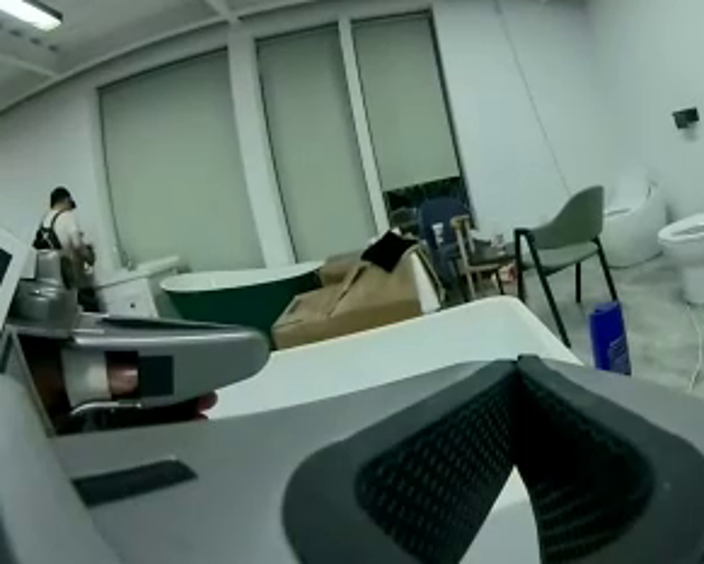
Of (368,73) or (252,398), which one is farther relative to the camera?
(368,73)

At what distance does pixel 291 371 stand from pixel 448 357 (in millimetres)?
451

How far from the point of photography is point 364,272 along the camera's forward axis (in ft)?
6.02

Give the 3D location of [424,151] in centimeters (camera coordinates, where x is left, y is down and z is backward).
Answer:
(-57.7, -111.7, -303.6)

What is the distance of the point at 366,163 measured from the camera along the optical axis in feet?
10.03

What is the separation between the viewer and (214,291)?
2.69m

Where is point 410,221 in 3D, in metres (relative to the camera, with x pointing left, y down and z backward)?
(-0.484, -0.515, -3.199)

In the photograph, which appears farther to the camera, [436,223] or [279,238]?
[279,238]

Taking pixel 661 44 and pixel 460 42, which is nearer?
pixel 661 44

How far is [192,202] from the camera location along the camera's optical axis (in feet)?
11.30

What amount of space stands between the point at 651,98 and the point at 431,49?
198.1 centimetres

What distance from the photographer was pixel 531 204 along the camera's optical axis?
2.85 metres

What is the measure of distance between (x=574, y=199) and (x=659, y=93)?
1.57 metres

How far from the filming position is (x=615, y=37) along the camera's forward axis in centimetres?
197.4

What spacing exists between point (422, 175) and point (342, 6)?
1.68m

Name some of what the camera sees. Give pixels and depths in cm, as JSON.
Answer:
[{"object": "bottle", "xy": [608, 340], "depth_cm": 37.7}]

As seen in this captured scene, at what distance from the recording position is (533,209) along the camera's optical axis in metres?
2.85

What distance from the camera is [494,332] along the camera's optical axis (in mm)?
1018
